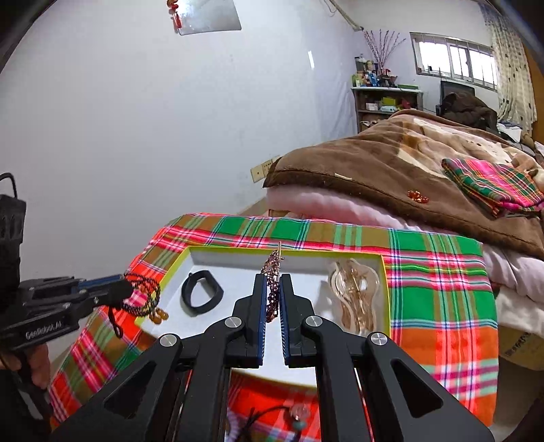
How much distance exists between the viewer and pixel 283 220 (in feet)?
1.180

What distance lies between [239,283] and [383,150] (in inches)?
20.52

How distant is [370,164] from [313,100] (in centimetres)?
125.2

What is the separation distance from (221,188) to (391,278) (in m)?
1.014

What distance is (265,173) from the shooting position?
50.86 inches

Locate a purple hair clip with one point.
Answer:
(274, 272)

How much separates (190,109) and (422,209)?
984 millimetres

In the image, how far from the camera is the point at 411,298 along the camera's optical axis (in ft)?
0.621

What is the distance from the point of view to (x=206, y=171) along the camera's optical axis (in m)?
1.006

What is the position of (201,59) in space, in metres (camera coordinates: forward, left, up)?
(0.736, 0.339, 0.827)

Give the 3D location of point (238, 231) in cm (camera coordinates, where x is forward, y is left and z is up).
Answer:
(37.0, 5.7, -0.5)

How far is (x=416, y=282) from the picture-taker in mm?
202

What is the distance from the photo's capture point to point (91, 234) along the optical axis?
0.660 metres

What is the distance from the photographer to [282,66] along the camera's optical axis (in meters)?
1.074

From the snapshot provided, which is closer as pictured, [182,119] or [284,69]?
[182,119]

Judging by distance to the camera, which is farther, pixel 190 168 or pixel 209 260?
pixel 190 168

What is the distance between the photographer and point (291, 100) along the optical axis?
1.235m

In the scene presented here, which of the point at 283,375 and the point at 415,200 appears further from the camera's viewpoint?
the point at 415,200
